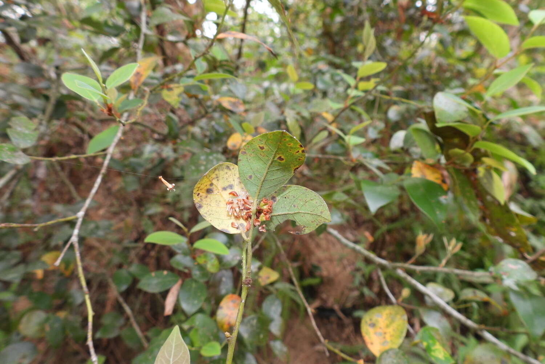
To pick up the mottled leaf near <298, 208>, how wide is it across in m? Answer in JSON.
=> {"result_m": 0.04}
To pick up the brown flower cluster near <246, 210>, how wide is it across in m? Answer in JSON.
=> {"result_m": 0.03}
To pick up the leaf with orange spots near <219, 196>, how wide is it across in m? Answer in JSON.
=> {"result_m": 0.04}
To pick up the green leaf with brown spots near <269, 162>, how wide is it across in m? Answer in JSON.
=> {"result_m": 0.05}
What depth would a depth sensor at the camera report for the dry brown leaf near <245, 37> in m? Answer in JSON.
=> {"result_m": 0.39}
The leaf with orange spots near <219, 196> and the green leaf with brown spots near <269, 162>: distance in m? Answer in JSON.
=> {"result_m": 0.05}
